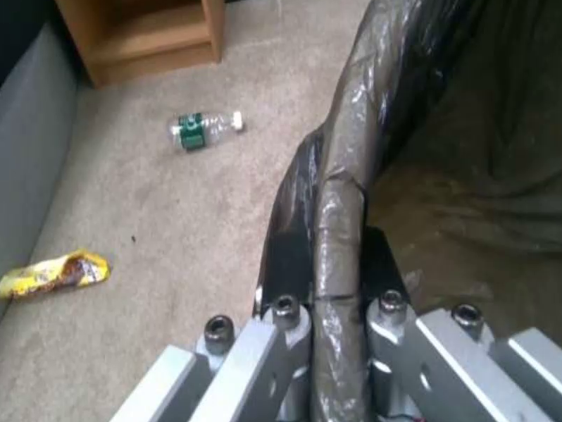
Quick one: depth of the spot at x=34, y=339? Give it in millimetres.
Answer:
634
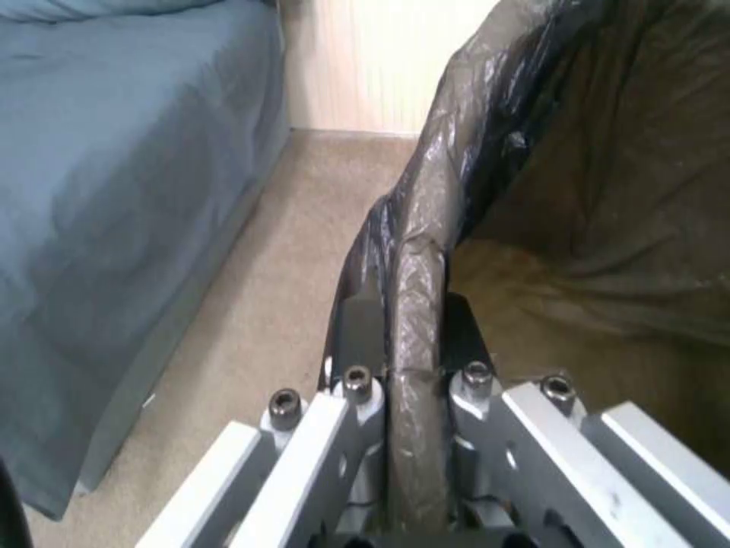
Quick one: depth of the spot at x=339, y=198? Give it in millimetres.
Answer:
869
